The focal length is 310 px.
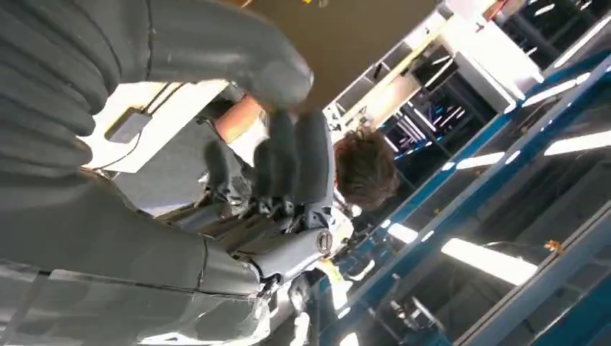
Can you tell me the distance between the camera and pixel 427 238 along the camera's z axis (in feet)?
12.61

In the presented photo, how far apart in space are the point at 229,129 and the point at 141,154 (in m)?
0.22

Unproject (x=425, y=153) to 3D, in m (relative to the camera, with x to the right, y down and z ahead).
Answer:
(2.107, -0.390, 5.497)

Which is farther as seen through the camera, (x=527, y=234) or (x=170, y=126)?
(x=527, y=234)

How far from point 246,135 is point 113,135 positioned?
33.7 cm

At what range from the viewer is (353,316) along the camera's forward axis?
392.6 centimetres

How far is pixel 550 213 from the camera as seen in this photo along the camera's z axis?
3.12m

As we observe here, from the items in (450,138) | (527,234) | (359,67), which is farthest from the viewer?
(450,138)

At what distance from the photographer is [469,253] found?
3017 mm

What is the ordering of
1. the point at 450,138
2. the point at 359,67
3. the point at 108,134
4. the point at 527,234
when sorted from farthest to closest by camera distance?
1. the point at 450,138
2. the point at 527,234
3. the point at 108,134
4. the point at 359,67

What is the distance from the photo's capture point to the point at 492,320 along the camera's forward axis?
82.12 inches

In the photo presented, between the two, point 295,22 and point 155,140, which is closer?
point 295,22

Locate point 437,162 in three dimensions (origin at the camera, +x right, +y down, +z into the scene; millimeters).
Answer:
(2313, -224, 5468)

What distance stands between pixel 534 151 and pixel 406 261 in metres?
2.10

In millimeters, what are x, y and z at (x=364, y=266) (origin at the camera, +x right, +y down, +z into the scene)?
(404, 633, 2166)

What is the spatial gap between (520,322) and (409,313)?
75.2 centimetres

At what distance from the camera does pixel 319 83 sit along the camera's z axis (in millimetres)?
373

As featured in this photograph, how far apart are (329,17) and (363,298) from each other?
3.98 m

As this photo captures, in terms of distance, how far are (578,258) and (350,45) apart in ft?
8.34

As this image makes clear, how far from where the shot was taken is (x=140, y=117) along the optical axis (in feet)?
1.85

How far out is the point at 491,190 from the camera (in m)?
3.89

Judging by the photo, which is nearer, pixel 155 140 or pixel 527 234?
pixel 155 140

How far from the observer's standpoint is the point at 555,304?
7.018 feet
